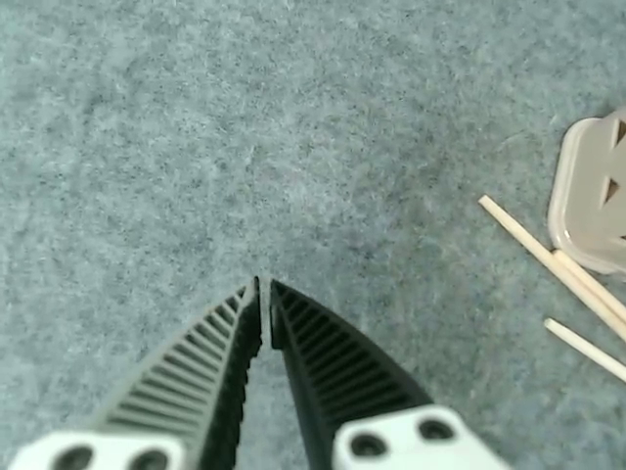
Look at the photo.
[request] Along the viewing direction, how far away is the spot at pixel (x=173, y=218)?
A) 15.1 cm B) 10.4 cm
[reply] A
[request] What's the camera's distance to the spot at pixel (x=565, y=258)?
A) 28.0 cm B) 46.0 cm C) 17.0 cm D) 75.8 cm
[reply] C
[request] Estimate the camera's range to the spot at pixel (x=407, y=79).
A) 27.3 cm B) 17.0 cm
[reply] B
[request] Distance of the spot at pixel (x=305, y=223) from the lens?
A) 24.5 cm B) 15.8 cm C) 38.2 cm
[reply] B
